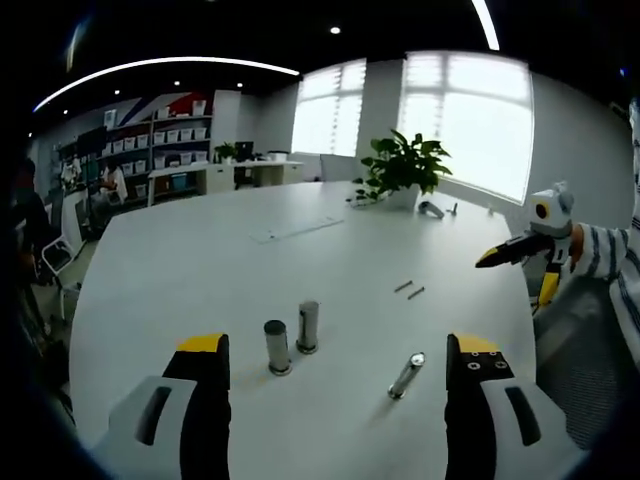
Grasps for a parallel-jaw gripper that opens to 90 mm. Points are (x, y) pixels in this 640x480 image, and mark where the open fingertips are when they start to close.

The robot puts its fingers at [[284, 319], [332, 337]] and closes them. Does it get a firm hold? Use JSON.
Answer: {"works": true}

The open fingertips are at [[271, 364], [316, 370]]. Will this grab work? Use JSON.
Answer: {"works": false, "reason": "misses"}

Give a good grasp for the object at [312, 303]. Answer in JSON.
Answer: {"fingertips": [[288, 326], [327, 329]]}

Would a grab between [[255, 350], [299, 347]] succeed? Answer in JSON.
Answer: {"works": true}

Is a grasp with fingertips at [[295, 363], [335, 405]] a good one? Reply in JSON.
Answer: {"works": false, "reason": "misses"}

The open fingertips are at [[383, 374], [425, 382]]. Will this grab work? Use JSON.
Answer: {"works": true}

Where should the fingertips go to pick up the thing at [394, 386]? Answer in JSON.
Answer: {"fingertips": [[387, 380], [423, 373]]}

